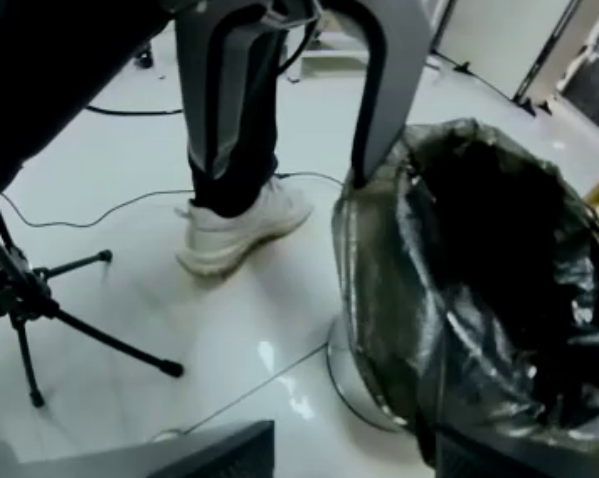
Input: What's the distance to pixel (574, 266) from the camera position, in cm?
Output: 16.2 cm
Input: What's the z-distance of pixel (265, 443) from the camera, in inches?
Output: 2.9 in
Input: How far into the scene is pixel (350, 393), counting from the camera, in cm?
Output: 30.7 cm
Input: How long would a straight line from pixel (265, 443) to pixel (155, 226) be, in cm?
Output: 50.4 cm
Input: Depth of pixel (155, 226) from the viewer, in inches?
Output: 19.3 in
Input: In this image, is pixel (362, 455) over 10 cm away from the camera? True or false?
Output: true
